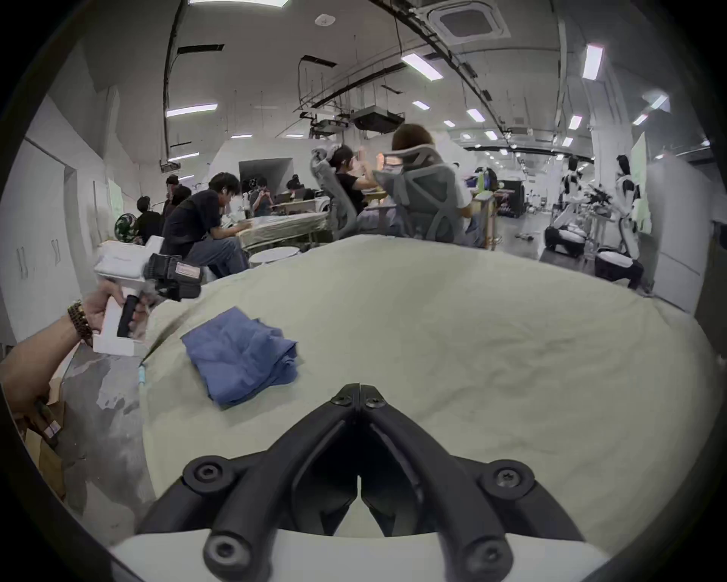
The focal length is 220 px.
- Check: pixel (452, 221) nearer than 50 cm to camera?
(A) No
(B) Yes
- A
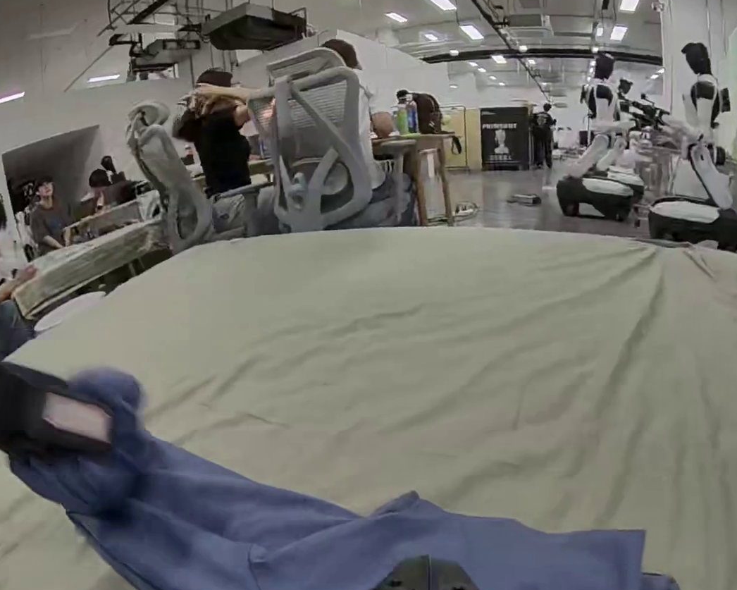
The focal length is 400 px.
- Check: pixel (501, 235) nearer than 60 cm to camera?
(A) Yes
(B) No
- B
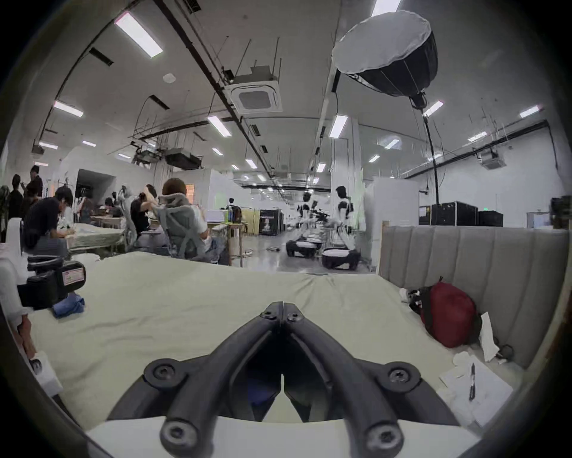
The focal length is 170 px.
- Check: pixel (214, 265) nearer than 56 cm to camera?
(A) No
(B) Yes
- A
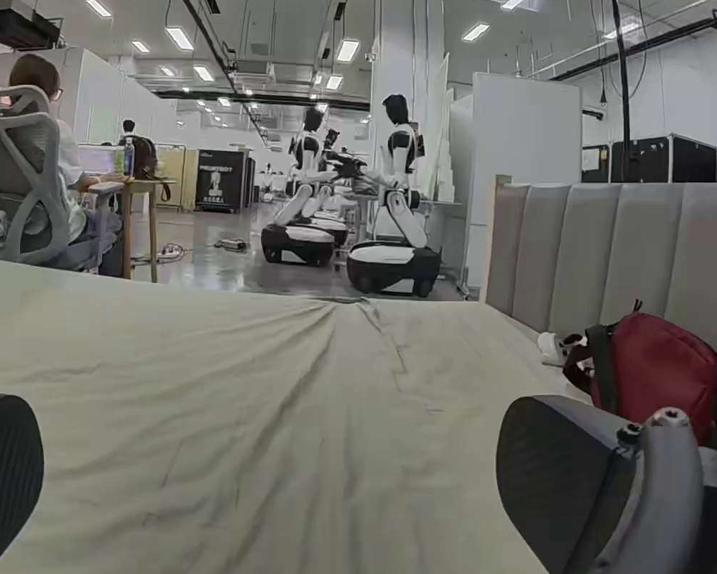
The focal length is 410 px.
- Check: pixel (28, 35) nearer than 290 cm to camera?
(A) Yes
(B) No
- B
